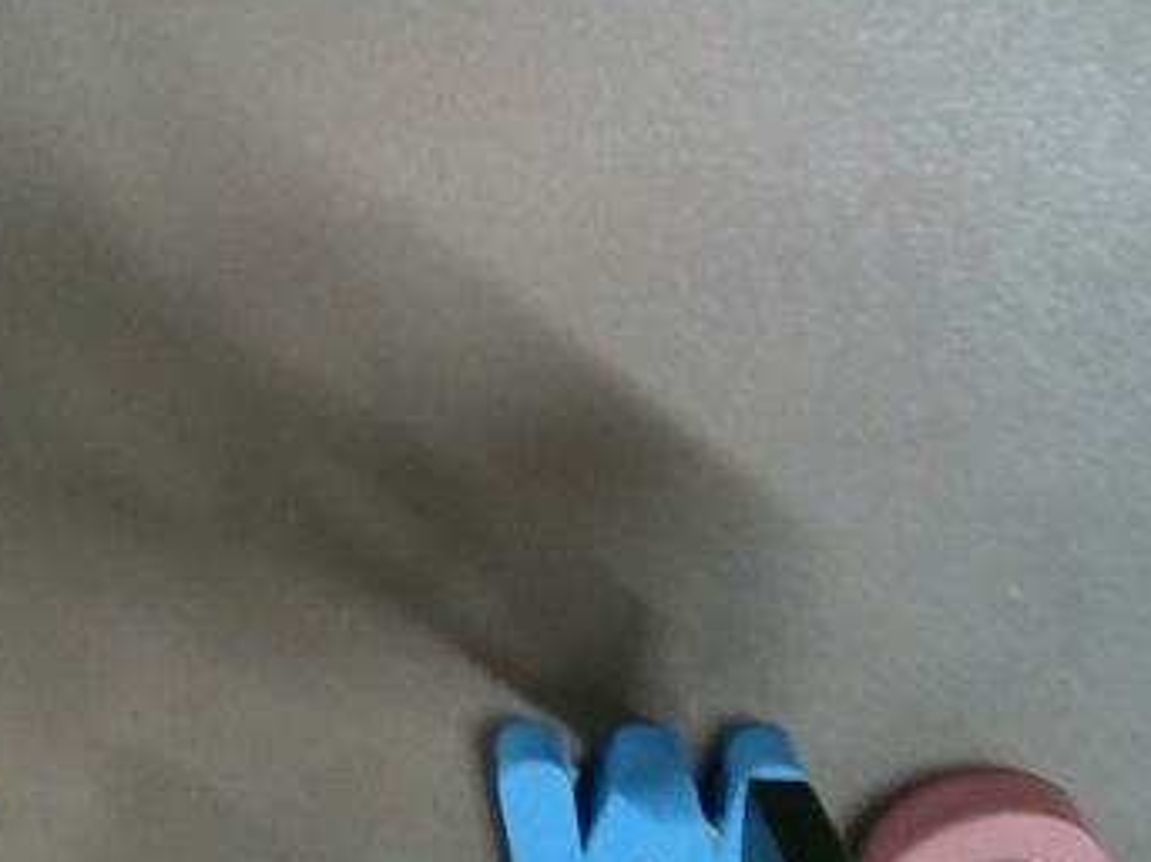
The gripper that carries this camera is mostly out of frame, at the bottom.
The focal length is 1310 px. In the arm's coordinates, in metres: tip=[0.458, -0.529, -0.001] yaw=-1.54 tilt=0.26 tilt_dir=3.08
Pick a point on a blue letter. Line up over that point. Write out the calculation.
Blue letter: pixel (578, 853)
Going straight down, the gripper lands at: (366, 804)
Offset right in the picture ≈ 0.027 m
Offset up in the picture ≈ -0.001 m
Picture right, in the arm's axes = (cos(yaw), sin(yaw)) = (cos(-1.54), sin(-1.54)) = (0.031, -1.000)
Picture up, in the arm's axes = (-sin(yaw), cos(yaw)) = (1.000, 0.031)
Move = offset right · picture right + offset up · picture up = 0.027 · (0.031, -1.000) + (-0.001) · (1.000, 0.031) = (0.000, -0.027) m
New position = tip + move = (0.458, -0.529) + (0.000, -0.027) = (0.458, -0.556) m
Length of the move = √(0.000² + (-0.027)²) = 0.027 m
Lined up to begin with (within 0.02 m)? 0.027 ≥ 0.02, so no
